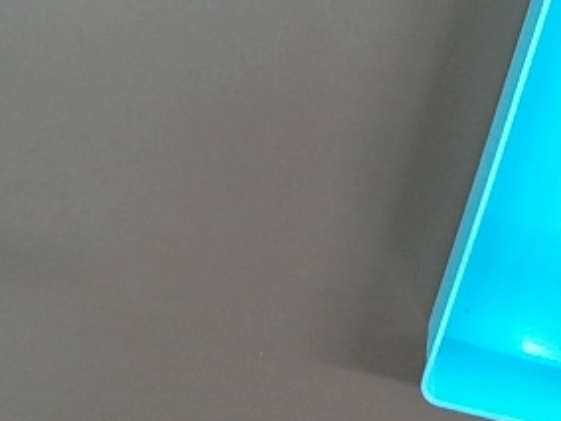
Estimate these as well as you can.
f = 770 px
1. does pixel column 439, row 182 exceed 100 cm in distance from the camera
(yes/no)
No.
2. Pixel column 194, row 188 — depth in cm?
Depth: 59.0 cm.
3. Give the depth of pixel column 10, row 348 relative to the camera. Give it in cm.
It's about 64.0 cm away.
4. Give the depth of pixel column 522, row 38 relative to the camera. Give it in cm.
51.9 cm, roughly.
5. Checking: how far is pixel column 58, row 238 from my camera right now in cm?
Pixel column 58, row 238 sits about 61.3 cm away.
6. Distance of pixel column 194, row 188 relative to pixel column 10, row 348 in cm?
Close to 20.7 cm.
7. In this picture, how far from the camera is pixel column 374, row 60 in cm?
It's about 55.2 cm away.
